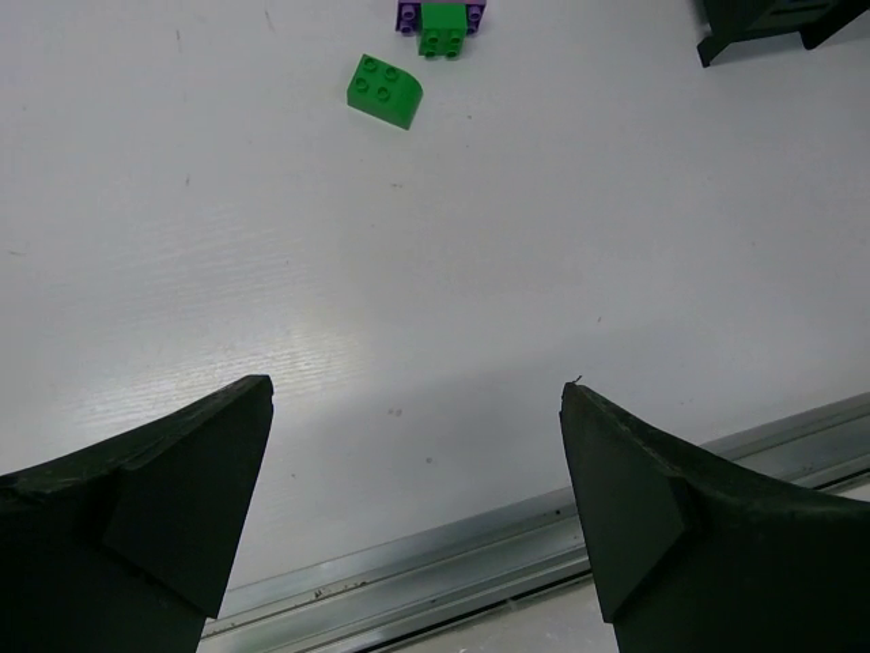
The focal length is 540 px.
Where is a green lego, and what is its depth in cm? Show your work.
Pixel: (388, 94)
Edge pixels: (352, 78), (417, 105)
Size in pixels = sqrt((417 - 352)^2 + (105 - 78)^2) = 70 px
Actual size ≈ 4.9 cm
Distance from the camera = focal length * actual size / size in pixels = 540 * 4.9 / 70 = 37.8 cm
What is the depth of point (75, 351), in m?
0.340
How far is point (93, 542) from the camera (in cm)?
7.4
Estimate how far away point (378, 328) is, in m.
0.370
